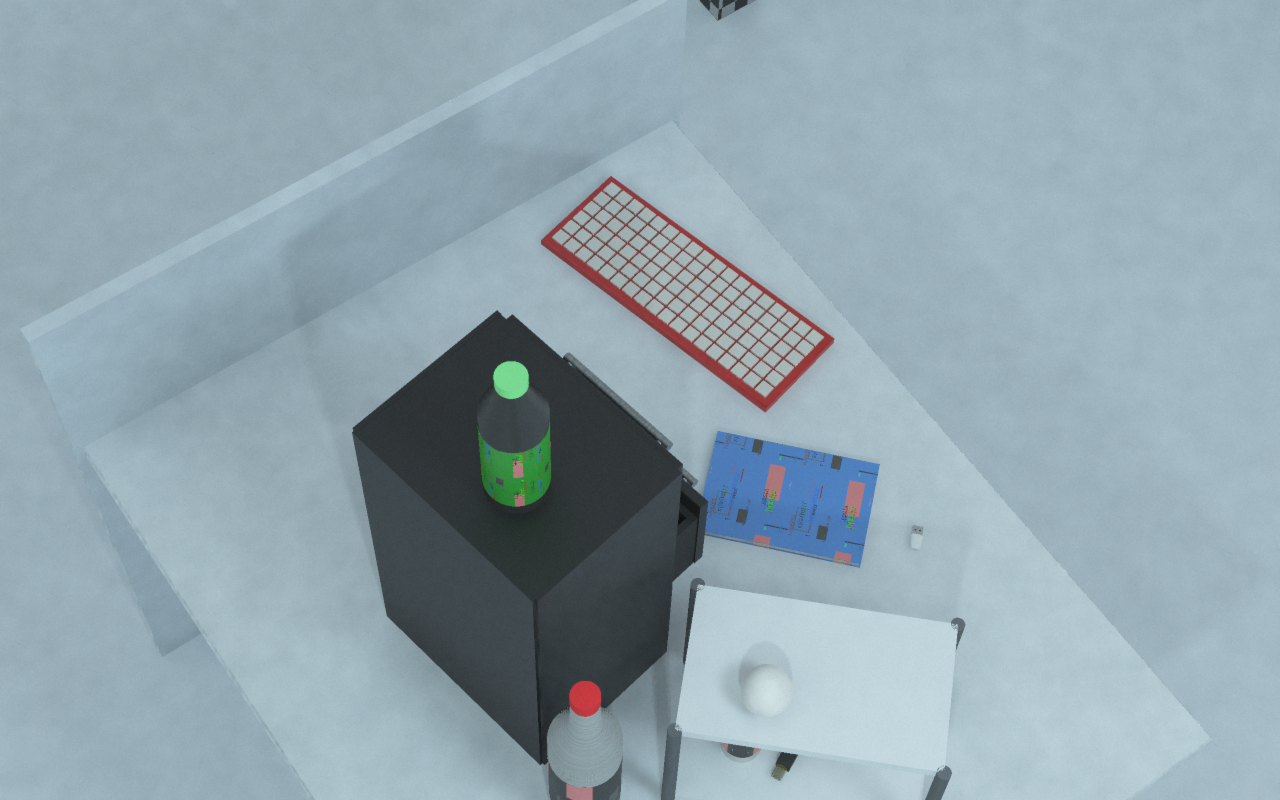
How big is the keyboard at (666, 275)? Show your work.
Physical size ≈ 35.7 cm
Edge pixels: (576, 207), (800, 376)
Size in pixels = sqrt((800 - 576)^2 + (376 - 207)^2) = 281 px
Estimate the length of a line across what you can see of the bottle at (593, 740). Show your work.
Physical size ≈ 7.4 cm
Edge pixels: (547, 740), (622, 740)
Size in pixels = 622 - 547 = 75 px
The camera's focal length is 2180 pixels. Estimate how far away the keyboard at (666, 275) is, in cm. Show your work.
Depth = focal length * physical size / size in pixels = 2180 * 35.7 / 281 = 277.0 cm
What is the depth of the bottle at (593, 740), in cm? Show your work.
Depth = focal length * physical size / size in pixels = 2180 * 7.4 / 75 = 215.1 cm
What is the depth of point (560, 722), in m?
2.149
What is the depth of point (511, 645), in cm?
213.0
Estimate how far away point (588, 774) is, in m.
2.153
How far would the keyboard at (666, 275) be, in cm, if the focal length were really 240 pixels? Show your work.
Depth = focal length * physical size / size in pixels = 240 * 35.7 / 281 = 30.5 cm
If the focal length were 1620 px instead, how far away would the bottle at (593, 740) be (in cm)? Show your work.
Depth = focal length * physical size / size in pixels = 1620 * 7.4 / 75 = 159.8 cm
